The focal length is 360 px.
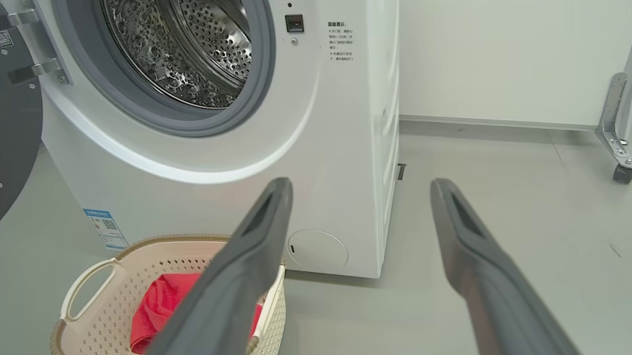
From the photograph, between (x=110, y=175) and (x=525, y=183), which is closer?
(x=110, y=175)

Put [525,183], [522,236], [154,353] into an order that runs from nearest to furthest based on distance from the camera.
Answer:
[154,353]
[522,236]
[525,183]

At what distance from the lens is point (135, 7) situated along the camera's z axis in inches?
30.73

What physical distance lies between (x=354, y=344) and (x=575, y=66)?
85.7 cm

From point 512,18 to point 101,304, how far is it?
3.344 feet

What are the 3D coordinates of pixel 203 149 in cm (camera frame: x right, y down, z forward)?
(-17.7, -4.5, 57.6)

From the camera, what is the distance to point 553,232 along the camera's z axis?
2.319 ft

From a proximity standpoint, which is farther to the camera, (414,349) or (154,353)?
(414,349)

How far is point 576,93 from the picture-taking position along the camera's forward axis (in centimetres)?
87.5

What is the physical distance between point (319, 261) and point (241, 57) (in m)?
0.550

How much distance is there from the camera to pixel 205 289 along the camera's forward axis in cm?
7.4

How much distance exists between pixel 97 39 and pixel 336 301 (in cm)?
57.7

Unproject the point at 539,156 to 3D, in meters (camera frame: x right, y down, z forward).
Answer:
(0.632, -0.061, 0.953)

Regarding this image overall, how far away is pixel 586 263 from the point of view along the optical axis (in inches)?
24.77

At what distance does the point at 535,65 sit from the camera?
868mm

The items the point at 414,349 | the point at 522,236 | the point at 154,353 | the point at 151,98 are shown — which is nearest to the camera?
the point at 154,353

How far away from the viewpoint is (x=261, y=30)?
0.447 metres

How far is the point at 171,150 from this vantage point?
0.595m

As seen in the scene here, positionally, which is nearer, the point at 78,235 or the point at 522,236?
the point at 522,236

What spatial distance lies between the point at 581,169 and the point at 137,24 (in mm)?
1124

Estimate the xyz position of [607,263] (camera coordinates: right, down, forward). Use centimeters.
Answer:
(55.9, 16.5, 62.2)

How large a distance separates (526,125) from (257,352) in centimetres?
93.0

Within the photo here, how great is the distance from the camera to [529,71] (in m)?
0.880
